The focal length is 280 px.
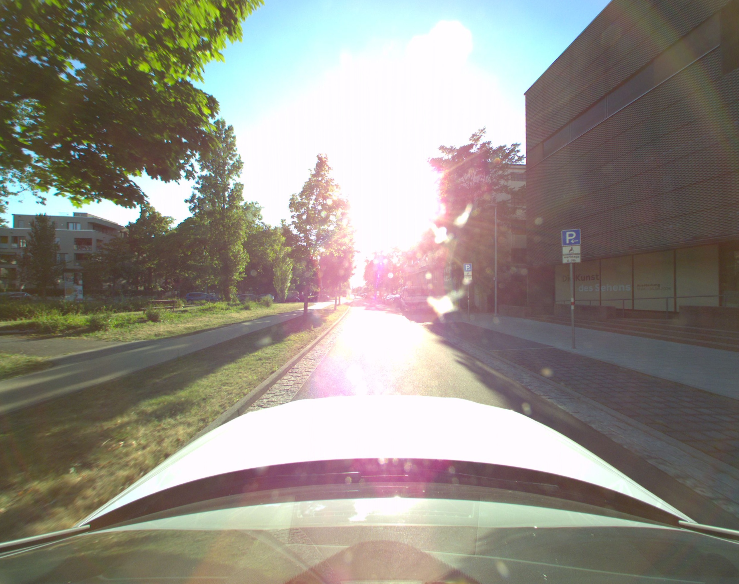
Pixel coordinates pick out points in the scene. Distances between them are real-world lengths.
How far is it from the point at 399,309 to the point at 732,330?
20725mm

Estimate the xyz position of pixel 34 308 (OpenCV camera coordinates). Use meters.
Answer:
(-16.15, 0.84, 13.13)

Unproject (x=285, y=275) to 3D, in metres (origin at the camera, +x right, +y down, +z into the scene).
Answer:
(-11.56, -1.94, 36.01)

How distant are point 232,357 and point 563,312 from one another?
1467 cm

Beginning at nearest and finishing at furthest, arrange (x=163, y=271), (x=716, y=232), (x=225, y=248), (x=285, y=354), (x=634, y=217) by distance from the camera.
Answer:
(x=285, y=354) → (x=716, y=232) → (x=634, y=217) → (x=225, y=248) → (x=163, y=271)

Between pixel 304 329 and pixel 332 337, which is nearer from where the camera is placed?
pixel 332 337

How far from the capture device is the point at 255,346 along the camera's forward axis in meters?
7.59

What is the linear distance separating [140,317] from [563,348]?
1570 cm

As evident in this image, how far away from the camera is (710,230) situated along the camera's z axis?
9.72 meters

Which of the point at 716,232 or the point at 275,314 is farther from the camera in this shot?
the point at 275,314

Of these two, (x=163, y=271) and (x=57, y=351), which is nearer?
(x=57, y=351)

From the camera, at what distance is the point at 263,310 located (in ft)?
68.2

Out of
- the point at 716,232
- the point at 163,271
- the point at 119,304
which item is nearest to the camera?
the point at 716,232

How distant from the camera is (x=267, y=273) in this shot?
5573 centimetres

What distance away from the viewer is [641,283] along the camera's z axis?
12671 millimetres

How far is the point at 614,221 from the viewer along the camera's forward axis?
1313cm

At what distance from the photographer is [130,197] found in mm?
3885

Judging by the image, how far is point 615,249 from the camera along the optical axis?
1308 centimetres

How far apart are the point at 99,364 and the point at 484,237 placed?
1880cm

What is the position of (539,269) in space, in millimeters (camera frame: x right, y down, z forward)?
(11023, -1346, 18449)

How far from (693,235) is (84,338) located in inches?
810

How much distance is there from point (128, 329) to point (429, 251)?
16.6 m

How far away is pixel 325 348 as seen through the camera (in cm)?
761
